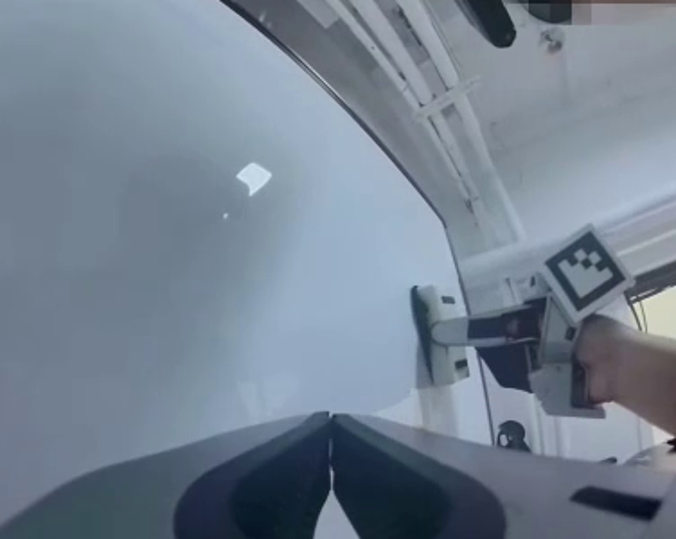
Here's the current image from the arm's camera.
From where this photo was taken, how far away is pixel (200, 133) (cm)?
14.2 centimetres.
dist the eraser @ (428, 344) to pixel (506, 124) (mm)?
2614 millimetres.
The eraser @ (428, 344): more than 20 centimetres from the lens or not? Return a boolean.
True
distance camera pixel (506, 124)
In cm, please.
203.4 centimetres.
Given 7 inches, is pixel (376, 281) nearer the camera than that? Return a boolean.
False
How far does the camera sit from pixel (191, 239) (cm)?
11.9 centimetres.
